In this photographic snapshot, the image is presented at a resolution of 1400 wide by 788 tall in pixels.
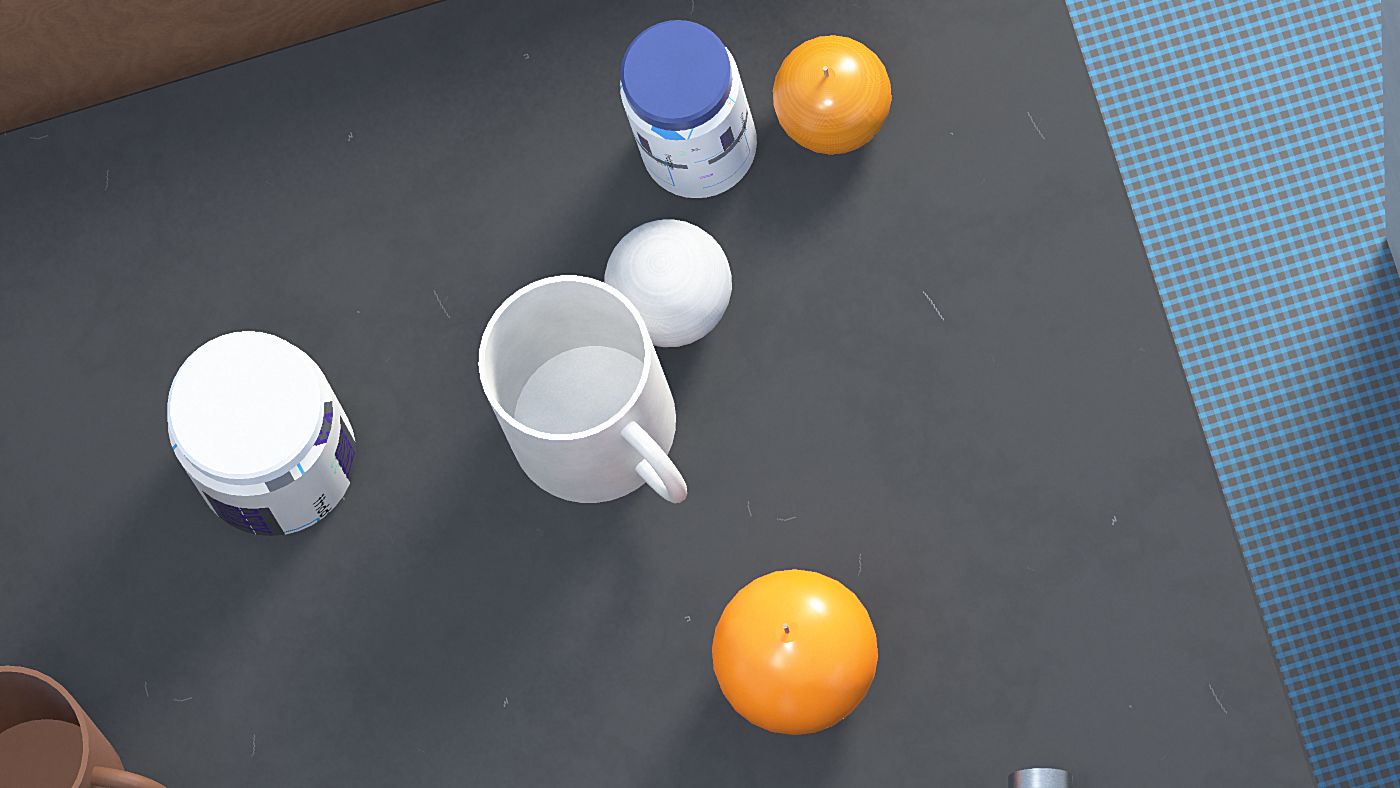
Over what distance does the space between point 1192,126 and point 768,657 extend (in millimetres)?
1144

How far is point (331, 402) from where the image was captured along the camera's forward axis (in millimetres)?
3103

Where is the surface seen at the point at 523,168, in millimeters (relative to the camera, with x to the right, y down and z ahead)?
(-94, -120, 3215)

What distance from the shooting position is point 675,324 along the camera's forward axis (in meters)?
3.124

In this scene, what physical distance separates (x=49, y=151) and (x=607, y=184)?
0.305 m

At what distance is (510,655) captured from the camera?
3.131 meters

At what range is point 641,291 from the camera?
3.119 meters

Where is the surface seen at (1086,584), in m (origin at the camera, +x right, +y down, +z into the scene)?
(0.199, 0.098, 3.107)

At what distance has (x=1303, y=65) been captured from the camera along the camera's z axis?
13.448 ft

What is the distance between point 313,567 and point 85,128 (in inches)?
11.13

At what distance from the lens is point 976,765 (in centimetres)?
308.4

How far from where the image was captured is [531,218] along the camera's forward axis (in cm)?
320.5

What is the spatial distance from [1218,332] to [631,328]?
1011 mm

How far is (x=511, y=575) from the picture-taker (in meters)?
3.144
